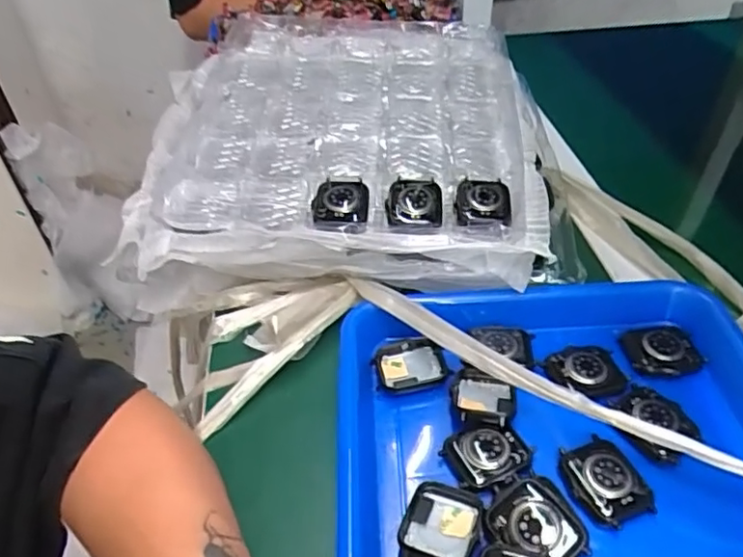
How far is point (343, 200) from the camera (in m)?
0.412
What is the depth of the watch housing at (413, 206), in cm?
42.3
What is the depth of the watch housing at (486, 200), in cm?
42.2
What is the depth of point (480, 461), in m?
0.328
